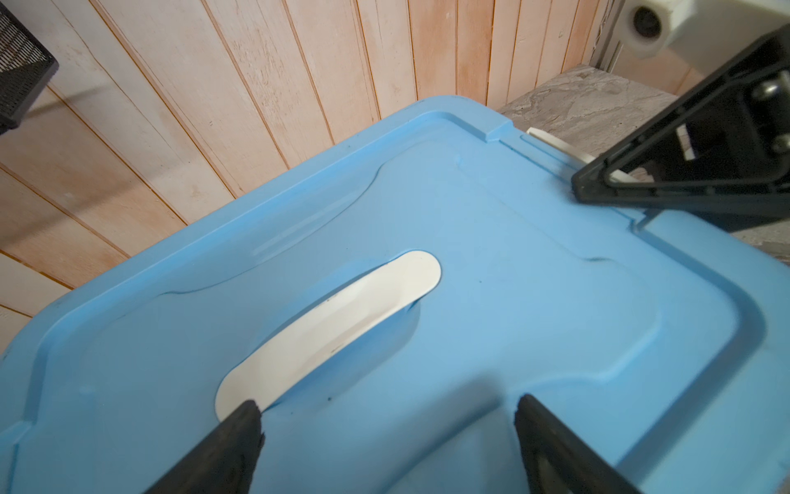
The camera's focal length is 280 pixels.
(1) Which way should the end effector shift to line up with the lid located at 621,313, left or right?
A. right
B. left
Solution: A
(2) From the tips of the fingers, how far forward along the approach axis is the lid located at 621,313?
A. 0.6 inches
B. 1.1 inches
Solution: B
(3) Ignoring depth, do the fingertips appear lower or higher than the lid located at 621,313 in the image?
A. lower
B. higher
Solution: A
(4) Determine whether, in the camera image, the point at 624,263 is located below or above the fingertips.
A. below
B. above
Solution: B
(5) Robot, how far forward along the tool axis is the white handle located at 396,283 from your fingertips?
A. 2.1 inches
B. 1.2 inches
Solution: A
